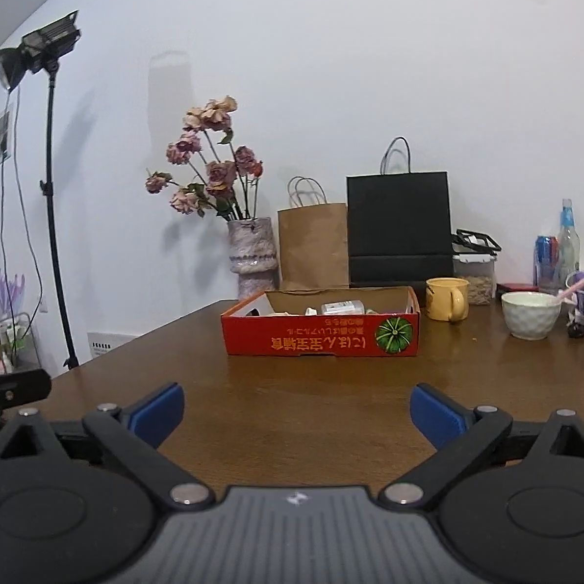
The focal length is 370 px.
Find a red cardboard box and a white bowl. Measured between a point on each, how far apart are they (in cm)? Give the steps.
Red cardboard box: pixel (389, 332), depth ≈ 54.9 cm
White bowl: pixel (530, 313), depth ≈ 52.6 cm
Difference across the image ≈ 25.3 cm
Depth difference = 54.9 - 52.6 = 2.3 cm
Straight-line distance = √(difference across the image² + depth difference²) = √(25.3² + 2.3²) = 25.4 cm
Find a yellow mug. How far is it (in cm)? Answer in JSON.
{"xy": [445, 294], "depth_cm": 70.2}
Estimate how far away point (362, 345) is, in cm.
56.4
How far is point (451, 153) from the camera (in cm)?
84.7
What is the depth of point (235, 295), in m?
1.153
